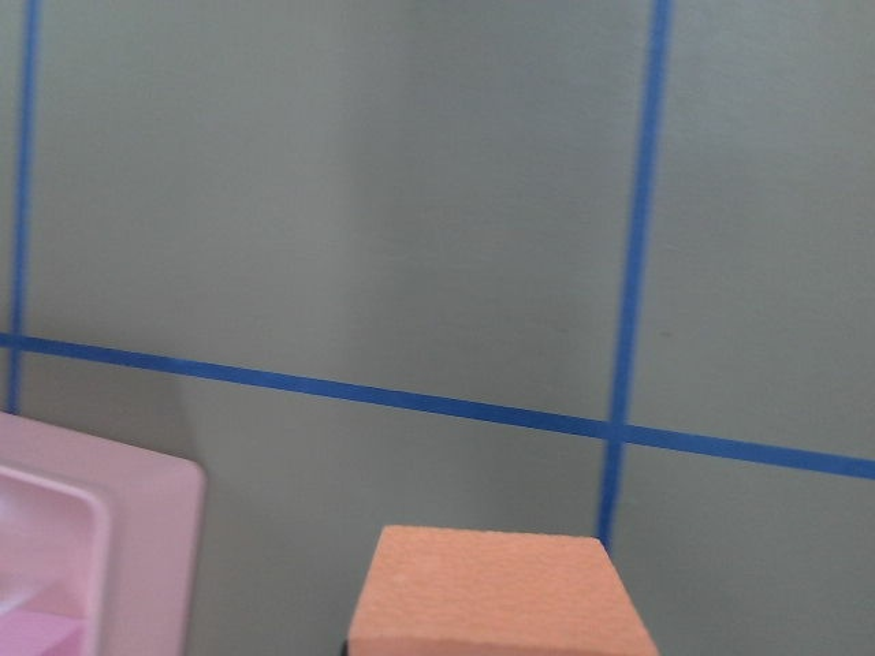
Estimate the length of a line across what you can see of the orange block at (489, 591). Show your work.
True size ≈ 5.5 cm
Edges: (362, 591), (625, 591)
Size in the image = 625 - 362 = 263 px
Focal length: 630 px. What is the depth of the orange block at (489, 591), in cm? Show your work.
Depth = focal length * true size / size in the image = 630 * 5.5 / 263 = 13.2 cm
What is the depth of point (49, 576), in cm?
42.6
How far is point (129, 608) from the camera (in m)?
0.33
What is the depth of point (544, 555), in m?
0.15
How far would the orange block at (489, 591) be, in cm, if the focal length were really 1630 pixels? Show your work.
Depth = focal length * true size / size in the image = 1630 * 5.5 / 263 = 34.1 cm
